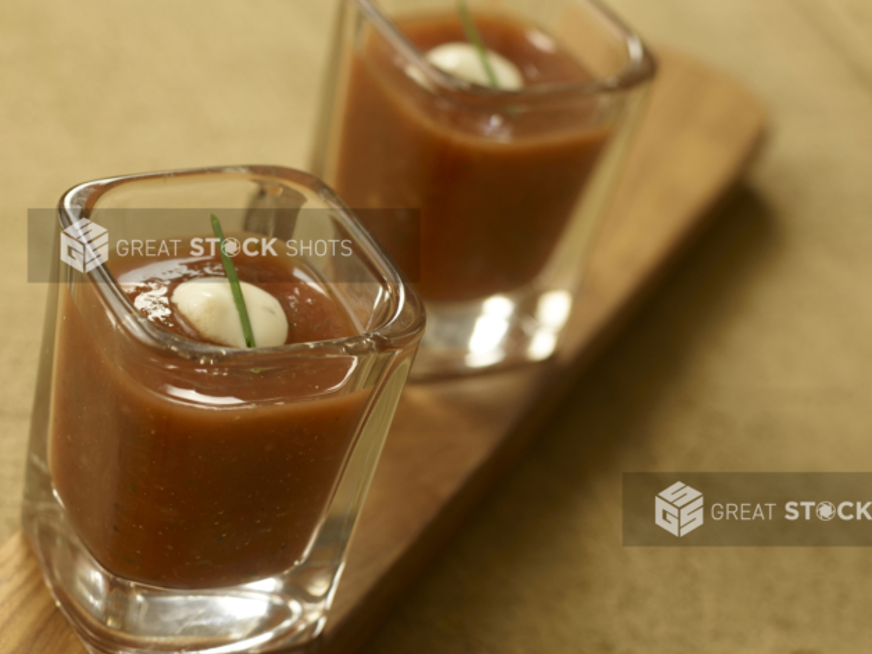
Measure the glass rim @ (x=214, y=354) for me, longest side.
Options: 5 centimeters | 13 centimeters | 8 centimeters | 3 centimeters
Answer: 5 centimeters
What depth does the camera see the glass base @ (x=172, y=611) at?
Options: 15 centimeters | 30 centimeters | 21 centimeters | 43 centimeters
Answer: 30 centimeters
